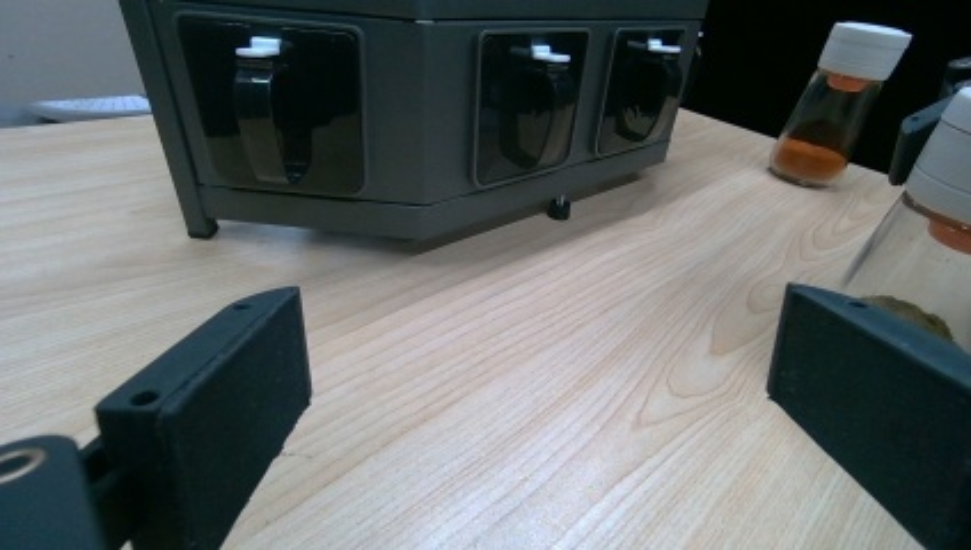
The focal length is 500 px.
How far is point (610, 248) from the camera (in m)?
0.343
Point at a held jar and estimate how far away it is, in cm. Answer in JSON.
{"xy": [933, 218], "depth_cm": 18.6}
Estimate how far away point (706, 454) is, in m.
0.205
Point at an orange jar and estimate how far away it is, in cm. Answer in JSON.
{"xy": [839, 104], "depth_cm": 43.3}
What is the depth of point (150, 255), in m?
0.278
